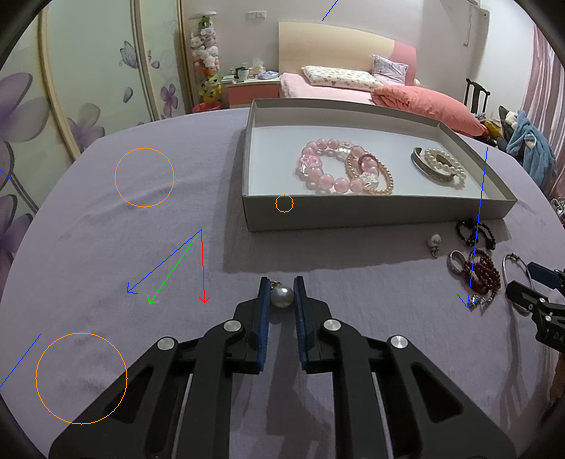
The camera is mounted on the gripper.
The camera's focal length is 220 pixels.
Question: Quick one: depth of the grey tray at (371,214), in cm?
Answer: 14.6 cm

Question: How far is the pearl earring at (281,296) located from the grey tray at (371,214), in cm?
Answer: 8.4 cm

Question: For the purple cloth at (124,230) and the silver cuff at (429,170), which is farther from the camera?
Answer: The silver cuff

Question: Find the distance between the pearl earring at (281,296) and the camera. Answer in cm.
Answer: 11.6 cm

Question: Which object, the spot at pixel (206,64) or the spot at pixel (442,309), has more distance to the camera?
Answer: The spot at pixel (206,64)

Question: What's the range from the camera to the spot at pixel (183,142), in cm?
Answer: 24.5 cm

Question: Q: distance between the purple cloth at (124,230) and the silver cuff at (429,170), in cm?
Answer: 32.1 cm

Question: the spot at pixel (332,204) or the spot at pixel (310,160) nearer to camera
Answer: The spot at pixel (332,204)

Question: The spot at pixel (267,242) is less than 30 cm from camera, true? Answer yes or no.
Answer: Yes

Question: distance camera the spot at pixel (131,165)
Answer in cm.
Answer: 22.0 cm

